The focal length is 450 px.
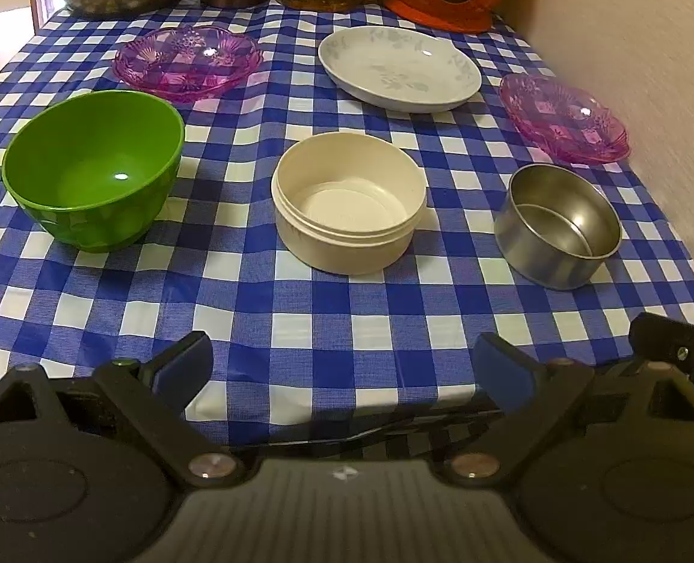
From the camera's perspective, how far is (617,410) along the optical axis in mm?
79

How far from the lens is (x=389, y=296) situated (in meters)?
0.333

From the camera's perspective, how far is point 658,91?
1.389ft

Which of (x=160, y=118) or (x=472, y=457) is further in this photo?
(x=160, y=118)

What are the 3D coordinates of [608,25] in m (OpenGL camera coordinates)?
(0.380, 0.353, -0.483)

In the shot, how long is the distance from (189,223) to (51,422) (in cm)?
31.6

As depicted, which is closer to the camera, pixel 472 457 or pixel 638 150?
pixel 472 457

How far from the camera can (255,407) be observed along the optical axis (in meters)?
0.272

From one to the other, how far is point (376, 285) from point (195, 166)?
0.214 m

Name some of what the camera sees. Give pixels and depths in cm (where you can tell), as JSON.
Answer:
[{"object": "blue checked tablecloth", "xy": [235, 304], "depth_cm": 31.5}, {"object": "green bowl", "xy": [92, 166], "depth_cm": 34.7}, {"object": "white flowered plate", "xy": [400, 66], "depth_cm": 53.6}, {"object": "steel bowl", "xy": [557, 226], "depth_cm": 39.8}, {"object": "cream bowl", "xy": [347, 202], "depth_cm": 38.9}, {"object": "purple glass plate", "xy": [188, 60]}]

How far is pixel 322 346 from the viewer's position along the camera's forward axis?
0.301 metres

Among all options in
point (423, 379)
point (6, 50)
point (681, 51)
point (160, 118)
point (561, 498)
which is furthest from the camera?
point (6, 50)

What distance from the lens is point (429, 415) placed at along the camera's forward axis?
11.79 inches

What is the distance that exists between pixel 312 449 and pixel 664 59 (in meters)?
0.574

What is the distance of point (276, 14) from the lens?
617 mm

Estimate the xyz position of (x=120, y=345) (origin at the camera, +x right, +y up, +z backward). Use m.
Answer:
(-0.156, -0.048, -0.282)

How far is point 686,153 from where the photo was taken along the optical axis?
0.399 metres

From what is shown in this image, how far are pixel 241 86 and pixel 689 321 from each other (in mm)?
570
